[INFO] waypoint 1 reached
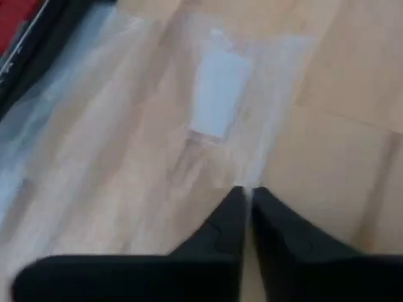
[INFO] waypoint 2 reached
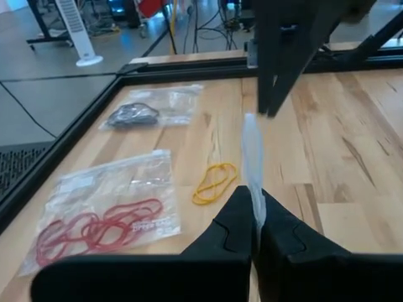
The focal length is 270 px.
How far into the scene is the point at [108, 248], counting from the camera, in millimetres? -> approx. 291 millimetres
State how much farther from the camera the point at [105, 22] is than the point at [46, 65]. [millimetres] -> approx. 932 millimetres
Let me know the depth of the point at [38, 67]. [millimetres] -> approx. 3609 millimetres
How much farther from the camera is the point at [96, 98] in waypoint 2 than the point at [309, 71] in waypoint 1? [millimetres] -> 454 millimetres
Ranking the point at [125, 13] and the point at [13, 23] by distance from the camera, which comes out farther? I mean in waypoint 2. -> the point at [13, 23]
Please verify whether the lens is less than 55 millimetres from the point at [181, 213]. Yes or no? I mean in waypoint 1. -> no
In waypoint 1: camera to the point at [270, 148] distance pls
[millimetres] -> approx. 108 millimetres
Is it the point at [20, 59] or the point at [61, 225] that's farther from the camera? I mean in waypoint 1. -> the point at [20, 59]
